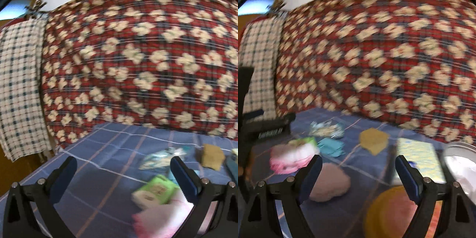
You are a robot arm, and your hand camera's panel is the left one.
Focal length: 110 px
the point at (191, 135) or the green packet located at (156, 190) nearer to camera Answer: the green packet located at (156, 190)
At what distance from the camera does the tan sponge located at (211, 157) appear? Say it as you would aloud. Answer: eighteen centimetres
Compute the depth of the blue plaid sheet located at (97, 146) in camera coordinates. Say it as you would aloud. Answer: thirty-two centimetres
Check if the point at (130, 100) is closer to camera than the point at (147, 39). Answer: nope
